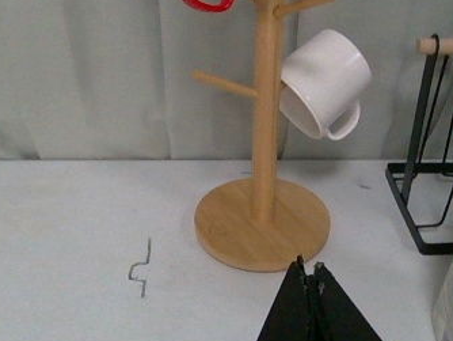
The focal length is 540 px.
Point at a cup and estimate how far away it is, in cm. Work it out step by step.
Location: (324, 75)
Edges: (291, 121), (360, 52)
Span in pixels = √((360 - 291)² + (121 - 52)²) = 98 px
Actual span ≈ 8.4 cm
Distance = focal length × actual span / span in pixels = 540 × 8.4 / 98 = 46.3 cm
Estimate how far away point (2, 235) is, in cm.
49.9
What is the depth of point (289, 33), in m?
0.504
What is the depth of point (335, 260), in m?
0.480
